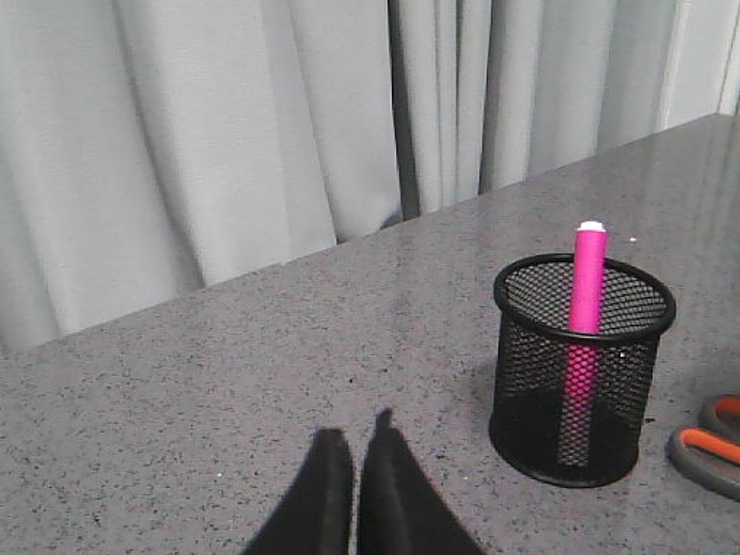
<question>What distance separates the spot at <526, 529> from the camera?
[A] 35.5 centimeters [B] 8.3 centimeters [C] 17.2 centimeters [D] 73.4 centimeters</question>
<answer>[A]</answer>
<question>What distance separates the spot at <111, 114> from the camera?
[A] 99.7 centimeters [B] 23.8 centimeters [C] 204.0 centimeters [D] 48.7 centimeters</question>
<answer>[D]</answer>
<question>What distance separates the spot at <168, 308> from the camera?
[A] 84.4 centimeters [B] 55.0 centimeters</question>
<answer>[B]</answer>
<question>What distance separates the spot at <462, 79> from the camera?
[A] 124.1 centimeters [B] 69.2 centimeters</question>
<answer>[B]</answer>
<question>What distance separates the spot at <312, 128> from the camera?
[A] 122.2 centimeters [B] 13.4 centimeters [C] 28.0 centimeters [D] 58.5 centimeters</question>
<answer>[D]</answer>
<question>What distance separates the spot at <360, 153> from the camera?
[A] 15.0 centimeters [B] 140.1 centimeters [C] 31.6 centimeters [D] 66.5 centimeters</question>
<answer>[D]</answer>
